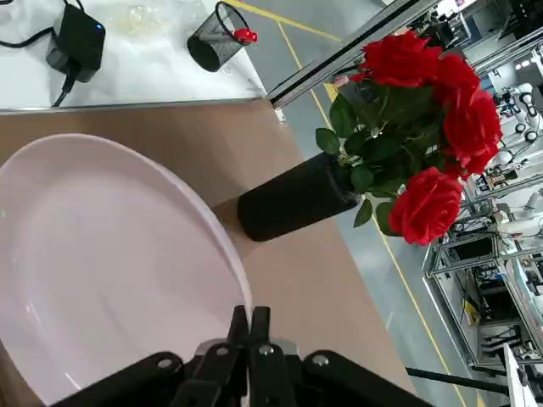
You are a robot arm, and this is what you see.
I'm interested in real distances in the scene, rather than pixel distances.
- Estimate the distance that separates point (70, 170) and point (304, 350). Roughly is fine. Reply in plain English.
- 0.51 m or so.
- Estimate the distance that separates point (74, 310) and point (342, 289). Roughly is fine. Reply in plain English.
- 0.62 m or so.
- Estimate the distance that separates point (83, 135) and point (168, 130). Roughly is fine. Reply in plain English.
- 0.38 m or so.
- Estimate the camera's range to point (342, 289). Roughly is fine. Reply in plain English.
- It's 0.74 m away.
